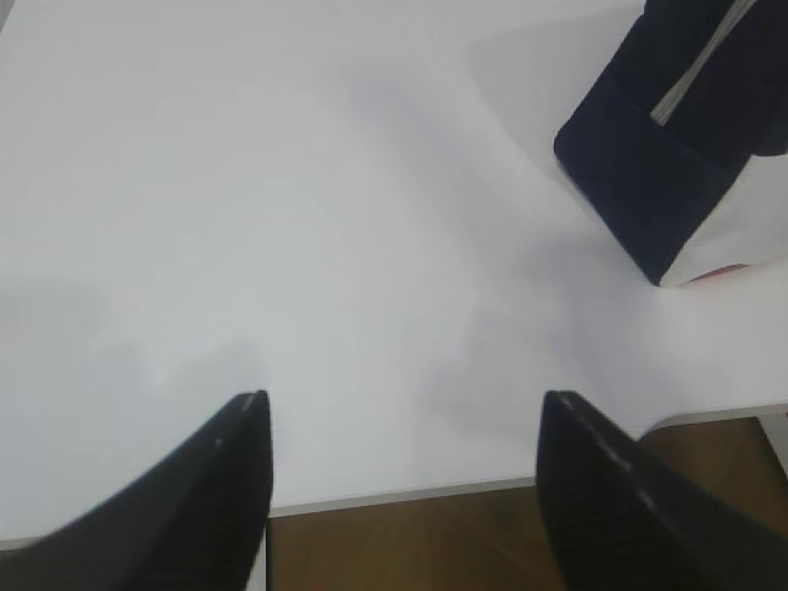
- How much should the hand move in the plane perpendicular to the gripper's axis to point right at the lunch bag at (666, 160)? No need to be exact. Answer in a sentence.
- To face the lunch bag head-on, the hand should translate 159 mm right and 6 mm up.
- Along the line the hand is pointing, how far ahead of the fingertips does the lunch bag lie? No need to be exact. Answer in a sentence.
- To be level with the lunch bag, the gripper must still advance 266 mm.
